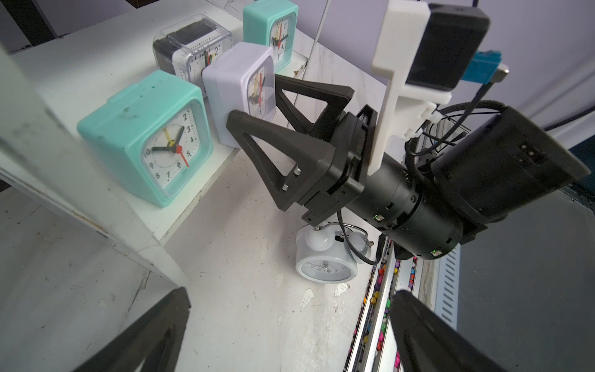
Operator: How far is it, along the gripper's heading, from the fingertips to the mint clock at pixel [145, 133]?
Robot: ~2 inches
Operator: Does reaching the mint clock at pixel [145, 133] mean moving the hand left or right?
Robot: Left
